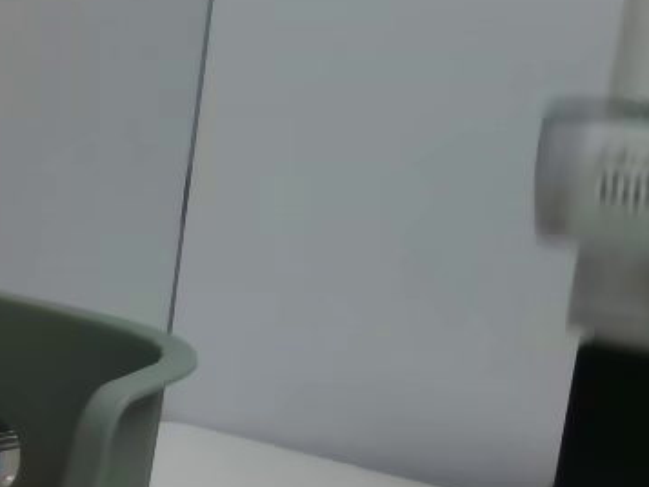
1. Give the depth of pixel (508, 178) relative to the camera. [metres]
Approximately 0.799 m.
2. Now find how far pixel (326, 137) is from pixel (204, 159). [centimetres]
Approximately 9.7 cm.
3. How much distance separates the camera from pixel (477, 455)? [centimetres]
Approximately 82.4 cm.
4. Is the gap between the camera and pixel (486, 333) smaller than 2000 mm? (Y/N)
Y.
